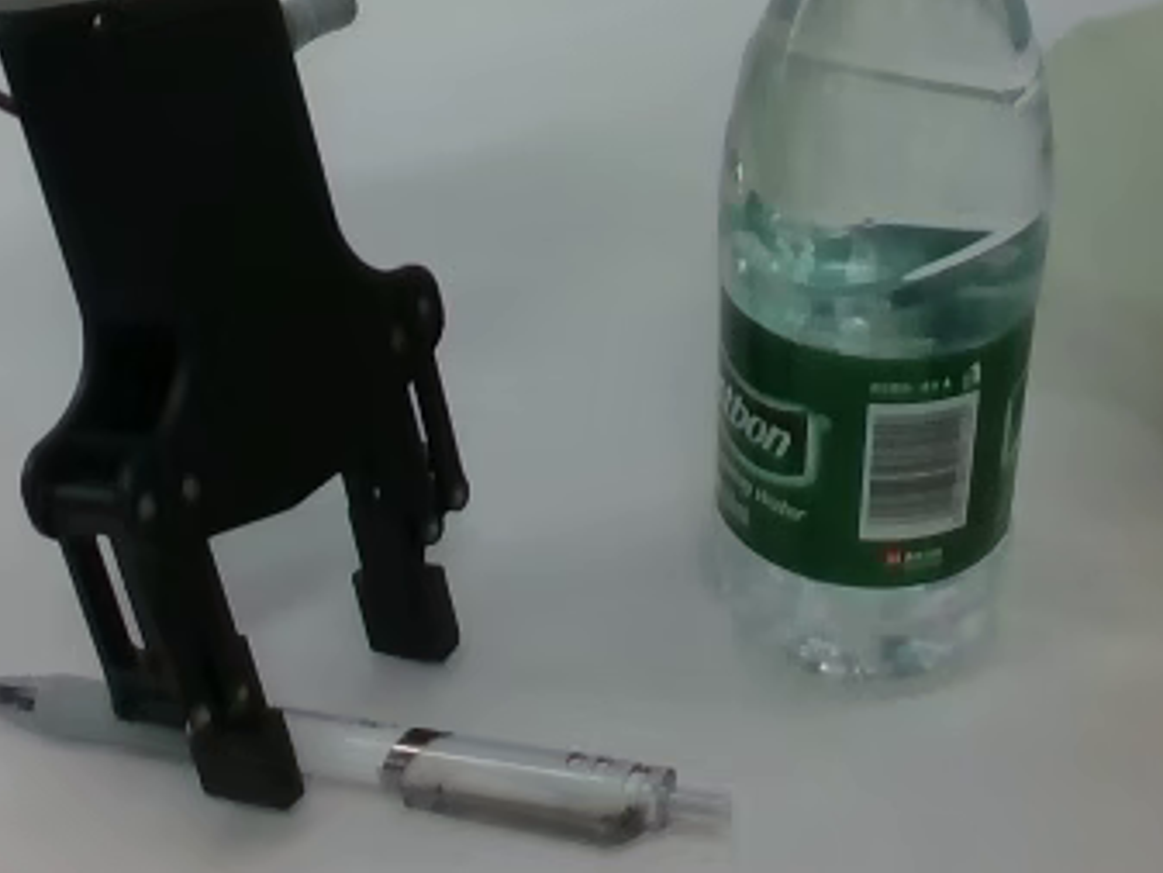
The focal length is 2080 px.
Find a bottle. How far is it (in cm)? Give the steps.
Pixel: (885, 191)
Edges: (722, 208), (1043, 218)
Span in pixels = sqrt((1043 - 722)^2 + (218 - 208)^2) = 321 px
True span: about 5.6 cm
Depth = focal length * true span / span in pixels = 2080 * 5.6 / 321 = 36.3 cm
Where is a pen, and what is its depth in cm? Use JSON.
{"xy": [540, 791], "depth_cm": 38.5}
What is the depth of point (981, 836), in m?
0.38
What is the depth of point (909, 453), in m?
0.38
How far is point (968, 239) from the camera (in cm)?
36.1
